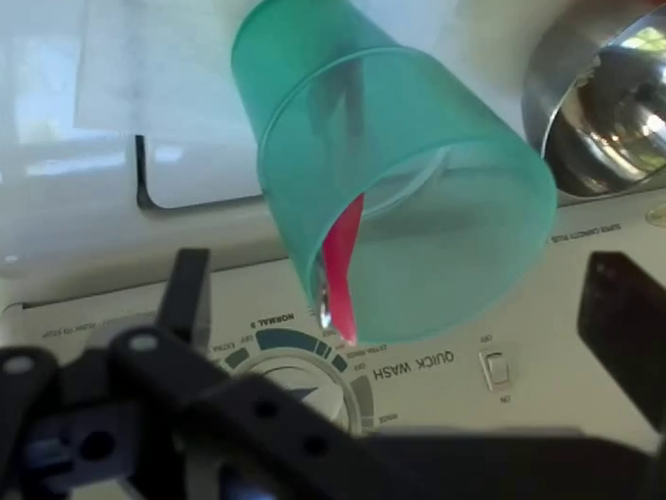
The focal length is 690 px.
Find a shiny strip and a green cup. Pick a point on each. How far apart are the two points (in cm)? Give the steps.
Shiny strip: pixel (324, 302), depth: about 20.6 cm
Green cup: pixel (409, 111), depth: about 21.2 cm
Difference across the image: about 6.3 cm
Depth difference = 21.2 - 20.6 = 0.6 cm
Total distance = sqrt(difference across the image^2 + depth difference^2) = sqrt(6.3^2 + 0.6^2) = 6.3 cm
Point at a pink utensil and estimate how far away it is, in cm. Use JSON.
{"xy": [345, 263], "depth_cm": 21.7}
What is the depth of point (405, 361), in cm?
36.7
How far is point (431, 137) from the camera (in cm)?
20.1
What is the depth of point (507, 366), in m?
0.380
